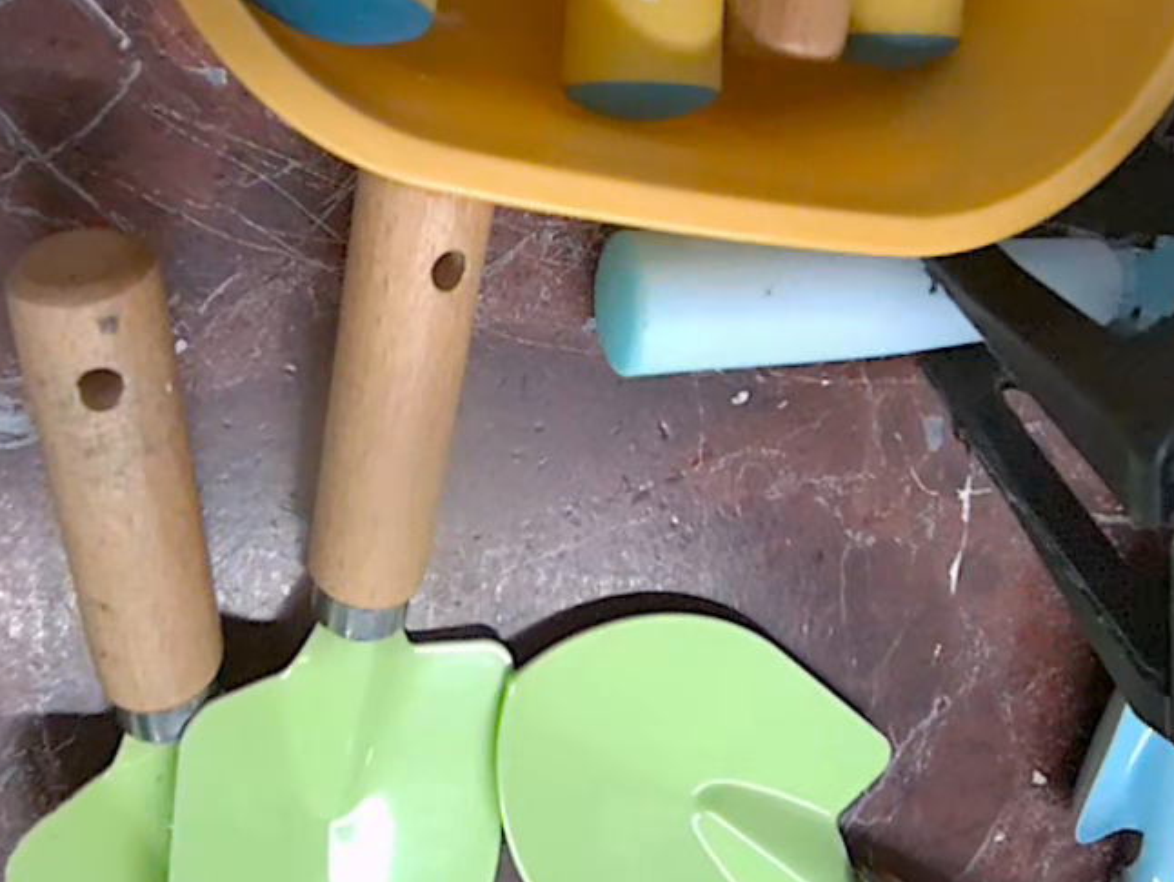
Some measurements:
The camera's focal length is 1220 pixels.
Could you estimate how far the wooden handle @ (84, 291) is from the camera? Answer: roughly 17.8 cm
To grasp the wooden handle @ (84, 291), what opening width is needed? Answer: roughly 2.2 cm
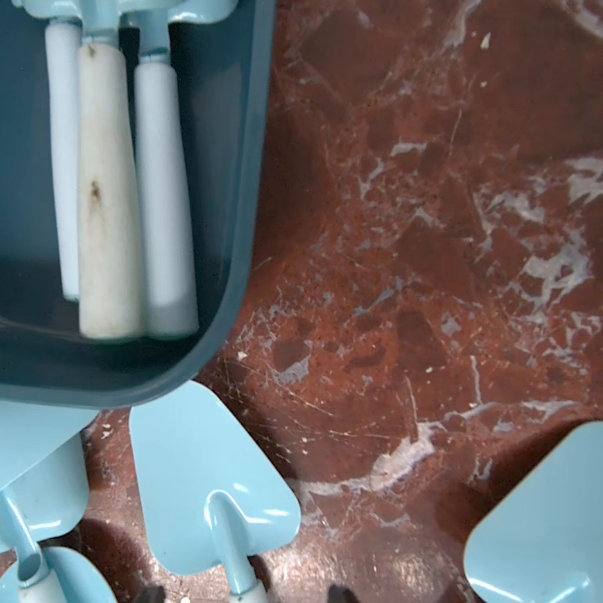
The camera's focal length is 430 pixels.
Could you estimate how far the pale handle @ (109, 220) is from the camera? Answer: roughly 16.3 cm
To grasp the pale handle @ (109, 220), what opening width is needed? Answer: roughly 2.1 cm
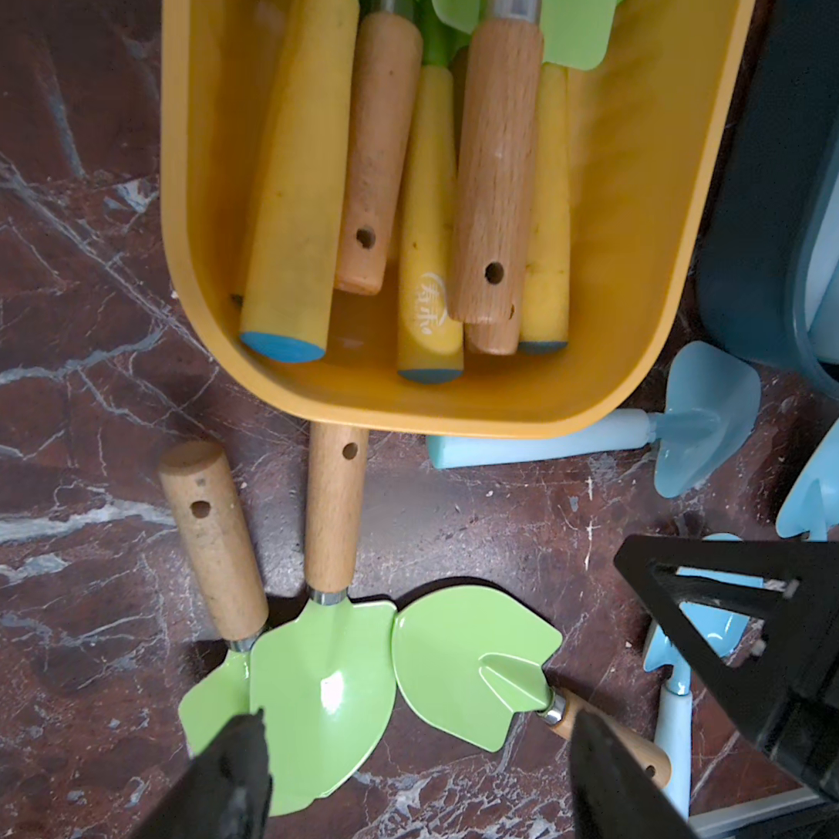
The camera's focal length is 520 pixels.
Could you estimate how far the yellow box @ (651, 100) is from the camera? Answer: roughly 19.1 cm
